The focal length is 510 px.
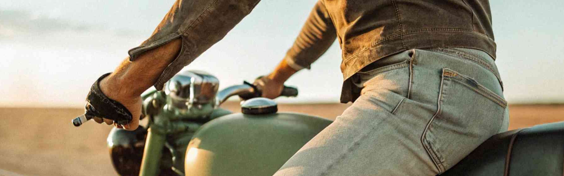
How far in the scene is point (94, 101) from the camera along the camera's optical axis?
155cm

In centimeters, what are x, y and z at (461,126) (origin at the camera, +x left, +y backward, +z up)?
(-42, -119, -9)

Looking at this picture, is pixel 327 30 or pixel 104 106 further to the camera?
pixel 327 30

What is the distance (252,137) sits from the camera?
159cm

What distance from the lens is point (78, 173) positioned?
8.81m

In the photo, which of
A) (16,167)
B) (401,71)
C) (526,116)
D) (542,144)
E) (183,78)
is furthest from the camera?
(526,116)

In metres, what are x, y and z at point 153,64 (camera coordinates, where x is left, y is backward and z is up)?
(0.35, -1.39, 0.07)

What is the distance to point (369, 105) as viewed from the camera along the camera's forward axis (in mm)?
1193

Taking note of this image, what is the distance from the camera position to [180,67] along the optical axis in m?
1.39

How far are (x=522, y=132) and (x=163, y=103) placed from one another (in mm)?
1390

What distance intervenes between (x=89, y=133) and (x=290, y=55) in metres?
15.2

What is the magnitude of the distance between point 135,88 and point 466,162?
0.92m

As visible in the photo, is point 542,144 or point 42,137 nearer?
point 542,144

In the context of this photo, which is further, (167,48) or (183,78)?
(183,78)

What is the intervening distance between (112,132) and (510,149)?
1606mm

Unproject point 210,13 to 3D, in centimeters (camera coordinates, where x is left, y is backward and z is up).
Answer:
(19, -133, 20)

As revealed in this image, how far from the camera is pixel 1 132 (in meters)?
18.1

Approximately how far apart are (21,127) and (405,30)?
20.8 metres

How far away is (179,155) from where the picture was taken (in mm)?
2024

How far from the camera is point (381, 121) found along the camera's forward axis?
1.15 metres

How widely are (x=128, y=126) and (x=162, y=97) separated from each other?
15.7 inches

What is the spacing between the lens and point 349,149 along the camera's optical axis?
1.12 meters

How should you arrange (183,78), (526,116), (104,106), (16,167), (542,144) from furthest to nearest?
(526,116) > (16,167) > (183,78) > (104,106) > (542,144)
